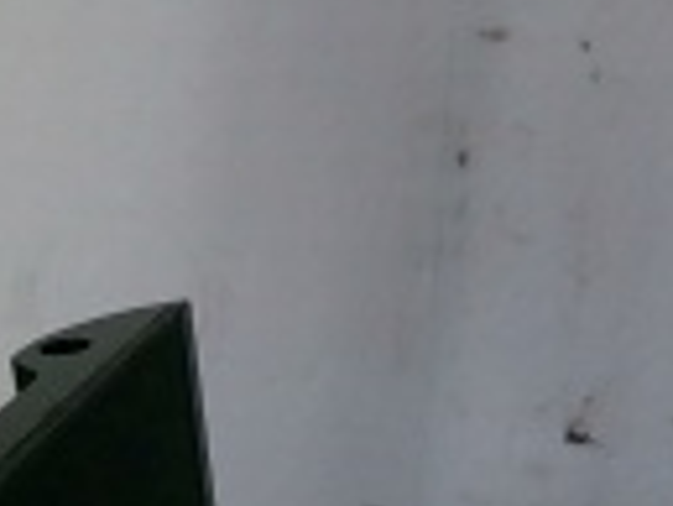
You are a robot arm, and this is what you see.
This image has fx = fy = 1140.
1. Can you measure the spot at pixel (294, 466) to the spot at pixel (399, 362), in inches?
1.6
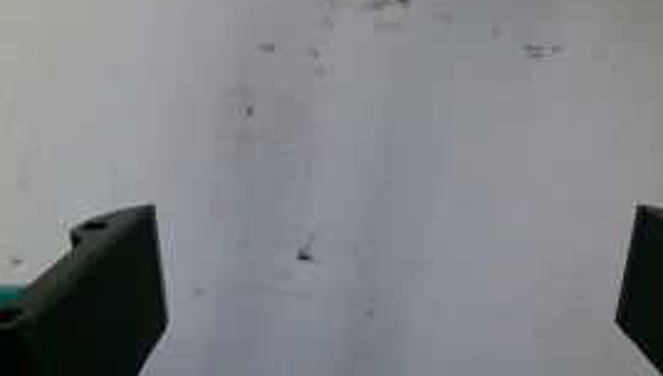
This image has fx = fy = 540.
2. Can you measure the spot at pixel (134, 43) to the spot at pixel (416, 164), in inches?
6.0
